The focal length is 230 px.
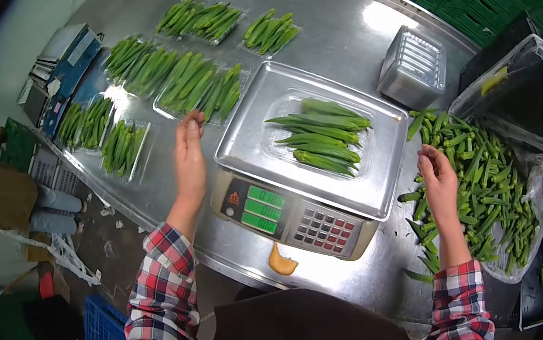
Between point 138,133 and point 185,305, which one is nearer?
point 185,305

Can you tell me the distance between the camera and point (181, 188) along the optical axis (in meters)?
0.320

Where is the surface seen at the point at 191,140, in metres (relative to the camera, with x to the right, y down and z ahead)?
(-0.117, -0.043, 0.317)

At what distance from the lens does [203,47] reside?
1.959 ft

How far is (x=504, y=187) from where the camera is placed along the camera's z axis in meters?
0.372

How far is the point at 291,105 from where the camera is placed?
16.79 inches

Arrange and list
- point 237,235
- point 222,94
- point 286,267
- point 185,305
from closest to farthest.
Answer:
point 185,305
point 286,267
point 237,235
point 222,94

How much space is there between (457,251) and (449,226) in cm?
4.6

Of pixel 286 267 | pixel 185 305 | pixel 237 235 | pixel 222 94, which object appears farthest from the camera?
pixel 222 94

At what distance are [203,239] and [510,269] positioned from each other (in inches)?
37.03

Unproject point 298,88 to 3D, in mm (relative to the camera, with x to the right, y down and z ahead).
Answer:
(49, -161, 431)

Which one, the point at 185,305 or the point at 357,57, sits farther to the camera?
the point at 357,57

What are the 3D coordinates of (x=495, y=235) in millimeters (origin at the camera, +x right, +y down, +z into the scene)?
(682, 198, 419)

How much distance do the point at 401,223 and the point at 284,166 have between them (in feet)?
1.025

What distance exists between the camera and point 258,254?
464mm

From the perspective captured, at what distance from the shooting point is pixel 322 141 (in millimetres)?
374

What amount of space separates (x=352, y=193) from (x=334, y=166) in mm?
62

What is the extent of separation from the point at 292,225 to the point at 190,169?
0.225 meters

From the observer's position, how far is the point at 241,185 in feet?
1.424

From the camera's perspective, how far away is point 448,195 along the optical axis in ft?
0.896

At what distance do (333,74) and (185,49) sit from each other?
0.458 meters

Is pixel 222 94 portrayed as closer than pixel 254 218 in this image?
No

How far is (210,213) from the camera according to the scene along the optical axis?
491mm
